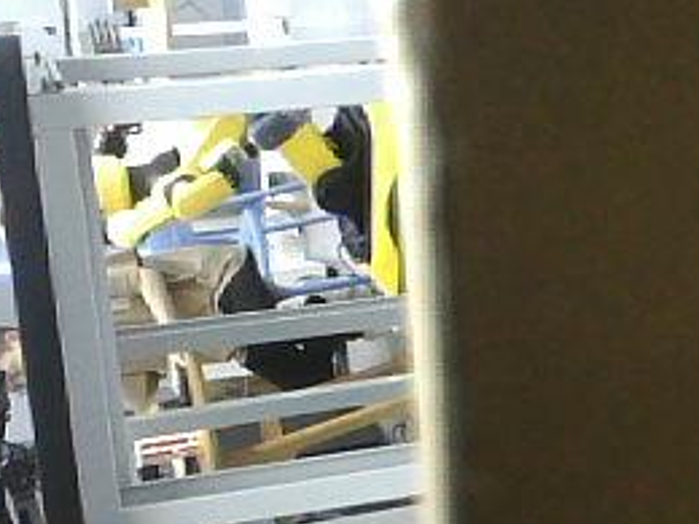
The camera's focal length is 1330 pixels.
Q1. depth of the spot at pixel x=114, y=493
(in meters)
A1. 1.706m from the camera.

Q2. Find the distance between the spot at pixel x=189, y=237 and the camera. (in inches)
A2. 137.4in from the camera.

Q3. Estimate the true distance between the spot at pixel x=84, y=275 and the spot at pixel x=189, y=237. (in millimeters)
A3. 1864mm

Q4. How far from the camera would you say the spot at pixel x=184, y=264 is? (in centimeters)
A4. Roughly 348.8cm.

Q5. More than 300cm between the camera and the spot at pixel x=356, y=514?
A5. No.

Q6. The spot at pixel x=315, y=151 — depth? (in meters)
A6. Looks like 3.128m.

